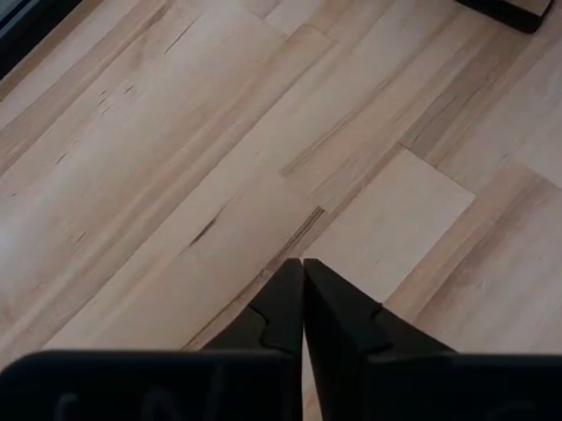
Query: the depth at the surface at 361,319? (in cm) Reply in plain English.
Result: The surface at 361,319 has a depth from the camera of 6.9 centimetres.
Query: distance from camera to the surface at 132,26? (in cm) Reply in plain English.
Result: In camera coordinates, the surface at 132,26 has a depth of 26.1 centimetres.
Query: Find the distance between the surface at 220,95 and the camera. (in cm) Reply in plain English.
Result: From where the picture was taken, the surface at 220,95 is about 22.8 centimetres away.
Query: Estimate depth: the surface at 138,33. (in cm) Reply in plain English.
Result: From where the picture was taken, the surface at 138,33 is about 25.8 centimetres away.
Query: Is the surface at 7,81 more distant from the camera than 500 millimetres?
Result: nope
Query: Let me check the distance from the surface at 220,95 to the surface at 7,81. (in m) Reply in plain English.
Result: Taking depth into account, the surface at 220,95 and the surface at 7,81 are 0.169 metres apart.
